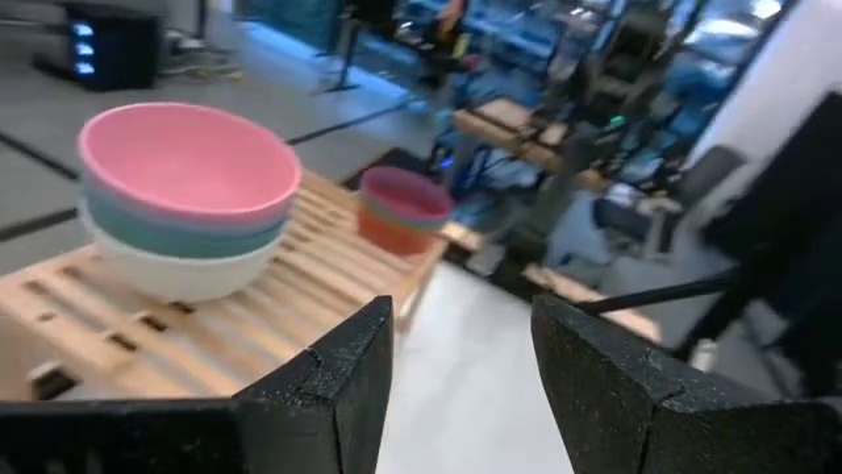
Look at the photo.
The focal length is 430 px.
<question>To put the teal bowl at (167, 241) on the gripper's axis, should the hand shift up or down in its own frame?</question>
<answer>down</answer>
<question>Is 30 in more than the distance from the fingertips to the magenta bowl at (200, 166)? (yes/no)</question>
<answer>yes</answer>
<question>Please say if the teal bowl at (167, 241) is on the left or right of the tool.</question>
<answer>left</answer>
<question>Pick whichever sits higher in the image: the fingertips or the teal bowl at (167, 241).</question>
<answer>the teal bowl at (167, 241)</answer>
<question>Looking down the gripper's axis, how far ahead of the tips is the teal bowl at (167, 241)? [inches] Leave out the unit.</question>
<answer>6.6</answer>
